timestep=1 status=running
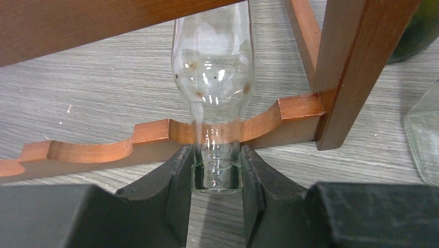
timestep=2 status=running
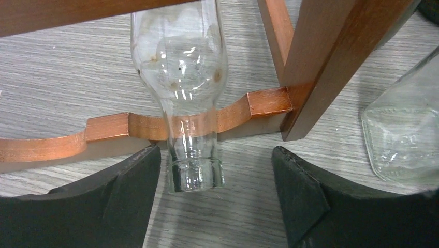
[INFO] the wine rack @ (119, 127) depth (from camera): 12.7 cm
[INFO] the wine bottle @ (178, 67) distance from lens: 11.6 cm
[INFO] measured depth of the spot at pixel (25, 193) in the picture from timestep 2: 16.2 cm
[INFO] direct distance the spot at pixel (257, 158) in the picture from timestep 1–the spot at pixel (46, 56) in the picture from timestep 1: 33.9 cm
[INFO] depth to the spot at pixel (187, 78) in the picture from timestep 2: 11.7 cm
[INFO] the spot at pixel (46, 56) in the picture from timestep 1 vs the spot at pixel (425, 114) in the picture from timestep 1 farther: the spot at pixel (46, 56) in the picture from timestep 1
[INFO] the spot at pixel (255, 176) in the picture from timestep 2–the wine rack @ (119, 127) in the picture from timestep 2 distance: 9.0 cm
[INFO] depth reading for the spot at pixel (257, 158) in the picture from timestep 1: 12.1 cm
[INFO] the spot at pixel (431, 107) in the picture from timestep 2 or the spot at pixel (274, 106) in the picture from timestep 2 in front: the spot at pixel (274, 106) in the picture from timestep 2
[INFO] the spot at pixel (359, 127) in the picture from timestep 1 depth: 15.3 cm
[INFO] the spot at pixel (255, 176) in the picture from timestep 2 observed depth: 15.0 cm
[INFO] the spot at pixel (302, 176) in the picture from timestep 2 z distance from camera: 9.7 cm
